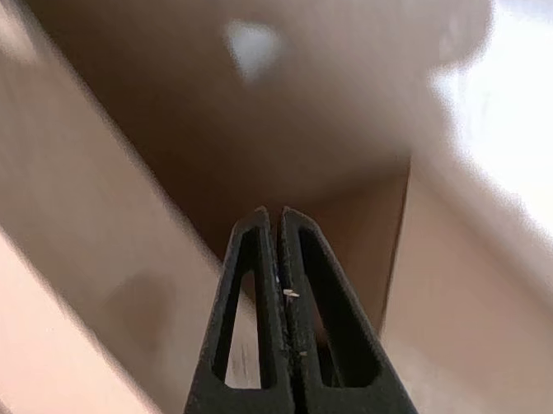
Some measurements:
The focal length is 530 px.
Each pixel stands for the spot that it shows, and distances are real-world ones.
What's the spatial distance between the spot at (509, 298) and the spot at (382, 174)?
7.6 cm.
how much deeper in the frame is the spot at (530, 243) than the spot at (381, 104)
3.0 cm.
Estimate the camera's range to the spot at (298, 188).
25.2 cm.
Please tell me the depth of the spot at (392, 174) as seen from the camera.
22.2 cm.
